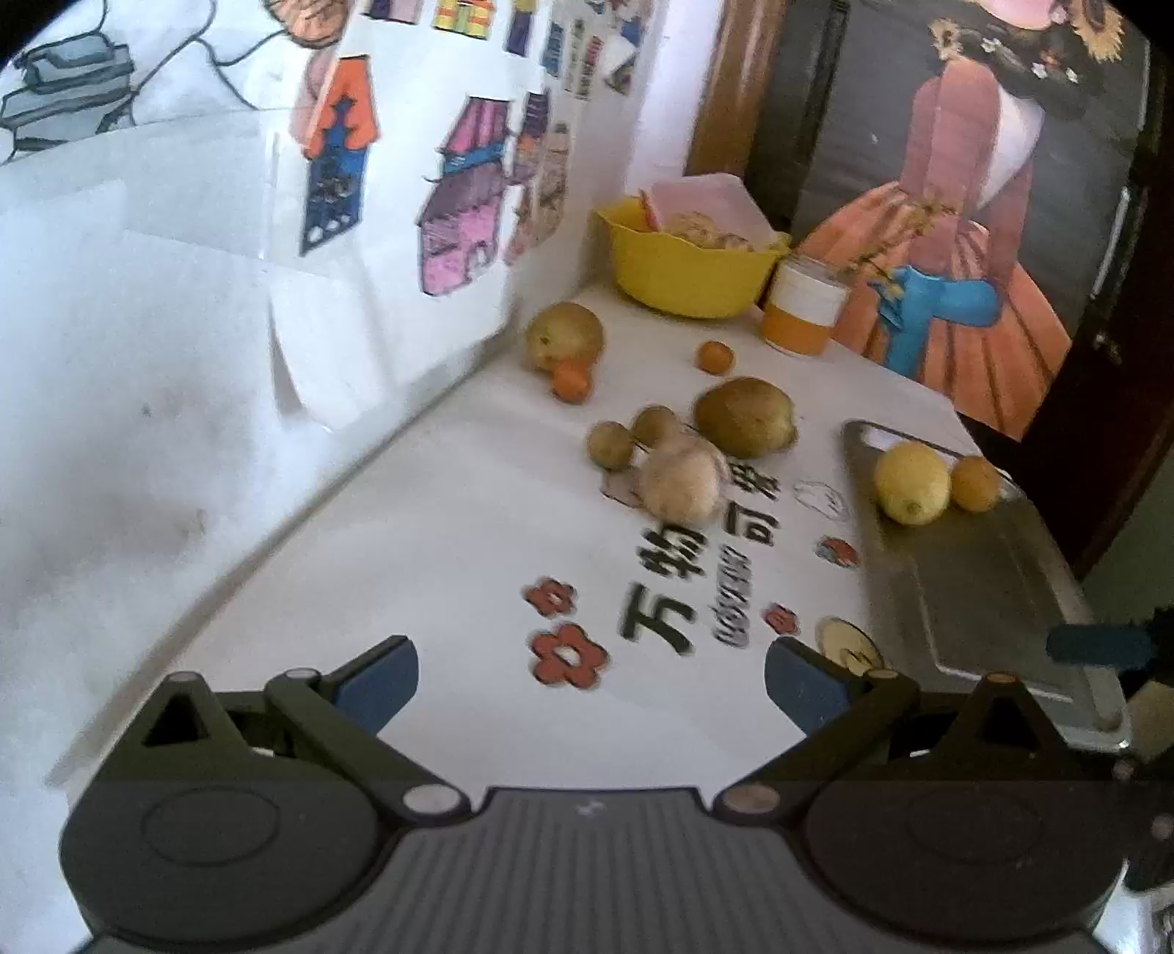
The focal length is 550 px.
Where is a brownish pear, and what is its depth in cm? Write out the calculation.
Position in the image: (743, 416)
Edges: (744, 376), (744, 459)
Span in pixels = 459 - 376 = 83 px
Physical span ≈ 5.3 cm
Depth = focal length · physical span / span in pixels = 550 · 5.3 / 83 = 35.1 cm
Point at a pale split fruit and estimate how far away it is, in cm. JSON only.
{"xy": [682, 481], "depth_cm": 26.1}
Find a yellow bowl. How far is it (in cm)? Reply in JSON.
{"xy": [684, 269], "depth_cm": 48.6}
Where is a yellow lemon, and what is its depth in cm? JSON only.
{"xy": [913, 481], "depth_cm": 30.3}
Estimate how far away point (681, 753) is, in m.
0.179
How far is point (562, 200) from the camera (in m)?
0.396
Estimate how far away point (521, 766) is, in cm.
16.3
